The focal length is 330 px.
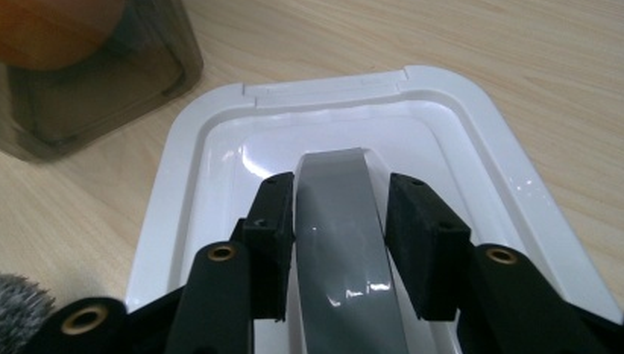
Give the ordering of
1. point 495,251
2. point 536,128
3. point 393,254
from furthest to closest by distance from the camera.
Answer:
1. point 536,128
2. point 393,254
3. point 495,251

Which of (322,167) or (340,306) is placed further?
(322,167)

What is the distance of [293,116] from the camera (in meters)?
0.180

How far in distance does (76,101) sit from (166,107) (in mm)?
48

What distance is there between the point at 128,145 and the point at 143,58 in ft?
0.170

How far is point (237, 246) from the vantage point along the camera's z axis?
0.071m

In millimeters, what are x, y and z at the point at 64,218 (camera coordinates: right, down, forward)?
(-130, 22, 171)

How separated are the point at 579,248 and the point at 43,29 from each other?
9.36 inches

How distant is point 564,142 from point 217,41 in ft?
0.740

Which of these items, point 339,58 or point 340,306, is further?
point 339,58

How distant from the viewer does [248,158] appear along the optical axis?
6.66 inches

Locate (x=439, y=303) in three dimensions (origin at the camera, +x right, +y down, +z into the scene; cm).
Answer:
(2.8, 2.8, 7.4)

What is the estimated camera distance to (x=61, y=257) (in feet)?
0.518

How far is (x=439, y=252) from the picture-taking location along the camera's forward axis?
7.0 cm

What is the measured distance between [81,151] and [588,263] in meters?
0.258

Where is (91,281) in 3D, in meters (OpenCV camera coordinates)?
(-0.101, 0.048, 0.149)

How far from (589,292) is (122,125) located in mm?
246

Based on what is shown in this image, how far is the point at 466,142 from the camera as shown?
16.7cm

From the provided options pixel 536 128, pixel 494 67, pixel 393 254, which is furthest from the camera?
pixel 494 67

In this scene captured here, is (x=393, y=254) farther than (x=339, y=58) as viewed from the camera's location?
No

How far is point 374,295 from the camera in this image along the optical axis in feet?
0.253

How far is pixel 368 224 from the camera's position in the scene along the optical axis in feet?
0.287

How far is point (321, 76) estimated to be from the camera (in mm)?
209
